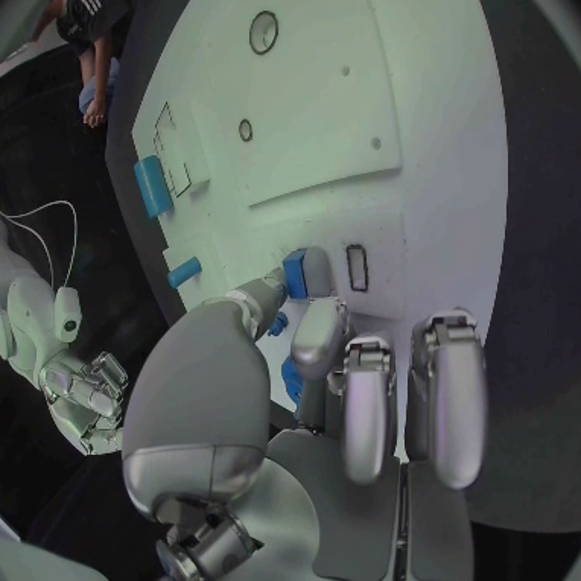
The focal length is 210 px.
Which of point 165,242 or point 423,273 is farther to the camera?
point 165,242

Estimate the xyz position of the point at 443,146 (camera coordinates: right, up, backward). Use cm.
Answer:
(6.9, 5.4, -7.2)

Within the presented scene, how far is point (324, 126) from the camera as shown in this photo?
96 millimetres

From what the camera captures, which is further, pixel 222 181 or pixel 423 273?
pixel 222 181

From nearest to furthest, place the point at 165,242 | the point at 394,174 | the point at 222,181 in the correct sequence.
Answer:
the point at 394,174, the point at 222,181, the point at 165,242

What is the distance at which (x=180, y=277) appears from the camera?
216 millimetres

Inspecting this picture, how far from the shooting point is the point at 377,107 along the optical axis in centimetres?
7.8

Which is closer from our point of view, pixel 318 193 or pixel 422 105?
pixel 422 105

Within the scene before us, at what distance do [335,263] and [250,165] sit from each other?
8.0 cm

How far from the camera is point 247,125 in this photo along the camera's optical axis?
0.400 ft

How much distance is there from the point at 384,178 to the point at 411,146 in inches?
0.77

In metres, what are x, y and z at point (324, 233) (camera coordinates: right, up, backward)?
(0.020, 0.028, -0.123)

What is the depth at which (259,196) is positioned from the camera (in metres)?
0.142

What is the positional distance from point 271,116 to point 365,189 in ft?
0.214

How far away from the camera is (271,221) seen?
0.153 metres

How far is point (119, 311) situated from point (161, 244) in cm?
92.8

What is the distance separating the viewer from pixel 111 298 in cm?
88.9

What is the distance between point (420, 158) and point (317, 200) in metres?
0.063

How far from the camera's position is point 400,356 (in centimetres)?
13.3

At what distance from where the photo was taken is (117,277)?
90.7cm

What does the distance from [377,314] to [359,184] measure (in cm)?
6.3

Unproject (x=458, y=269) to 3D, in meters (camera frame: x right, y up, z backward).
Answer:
(0.088, 0.011, -0.089)

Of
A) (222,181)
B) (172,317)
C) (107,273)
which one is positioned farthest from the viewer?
(107,273)
